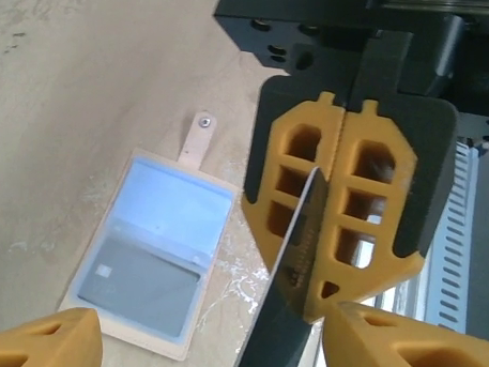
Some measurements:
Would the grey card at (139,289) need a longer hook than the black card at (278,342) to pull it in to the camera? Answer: yes
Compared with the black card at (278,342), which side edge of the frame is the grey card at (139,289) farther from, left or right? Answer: right
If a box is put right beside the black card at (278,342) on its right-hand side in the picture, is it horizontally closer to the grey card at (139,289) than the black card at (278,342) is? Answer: no
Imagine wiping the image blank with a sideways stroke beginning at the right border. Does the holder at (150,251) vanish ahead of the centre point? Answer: no
